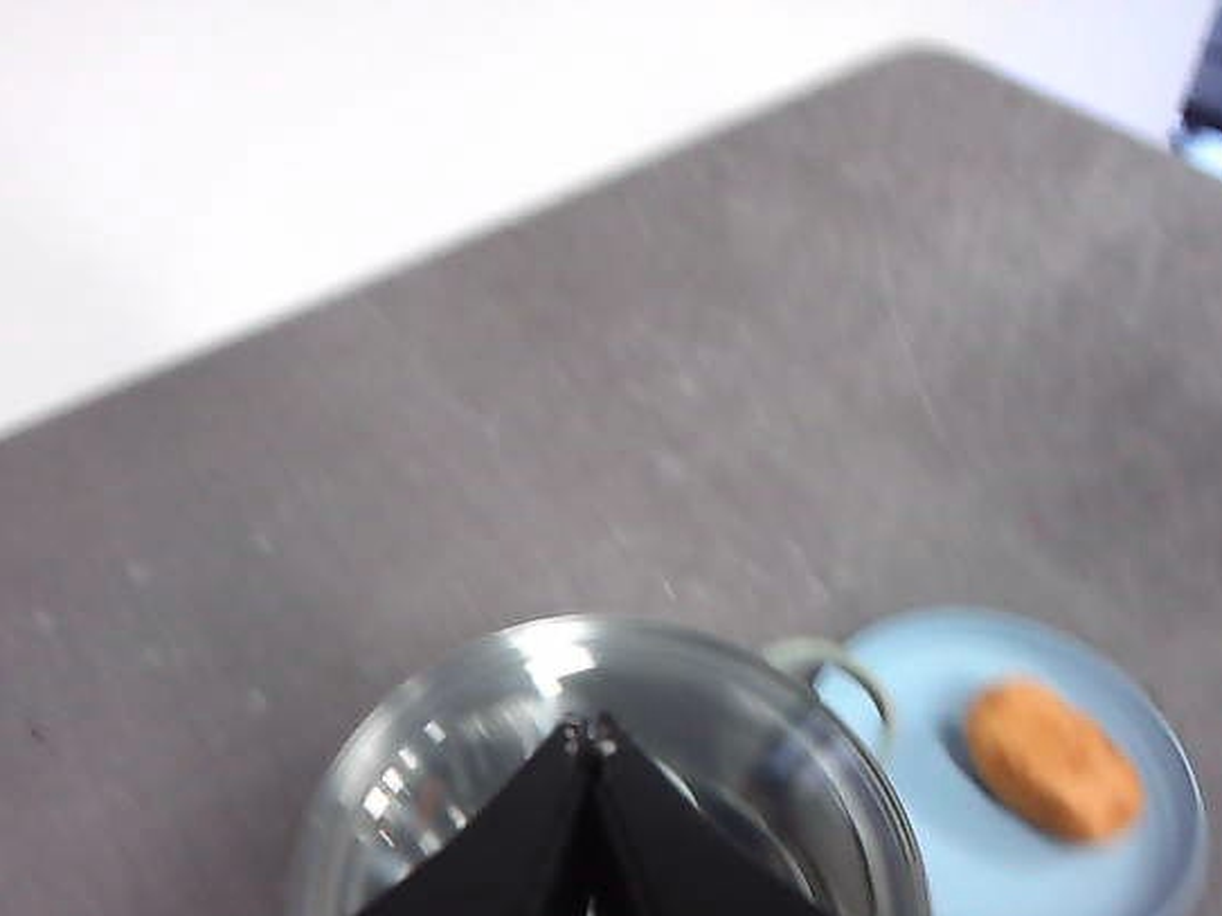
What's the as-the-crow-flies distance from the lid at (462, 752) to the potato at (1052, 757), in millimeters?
296

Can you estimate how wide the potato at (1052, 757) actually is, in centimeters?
6.5

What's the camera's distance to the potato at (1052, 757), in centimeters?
51.7

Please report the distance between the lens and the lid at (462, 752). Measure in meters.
0.462

